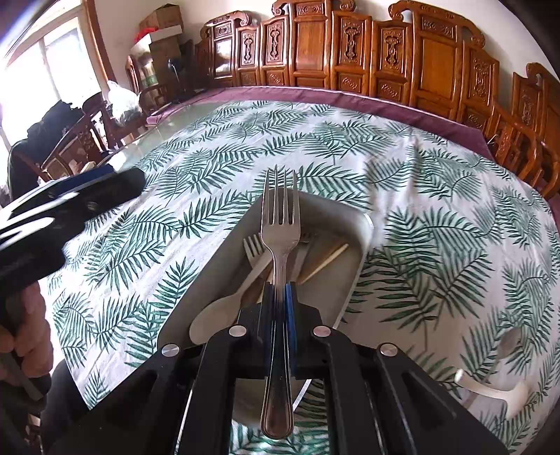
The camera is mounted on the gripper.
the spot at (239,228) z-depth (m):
0.209
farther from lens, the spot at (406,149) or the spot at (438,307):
spot at (406,149)
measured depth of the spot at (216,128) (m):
0.497
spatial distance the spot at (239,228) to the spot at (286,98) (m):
0.949
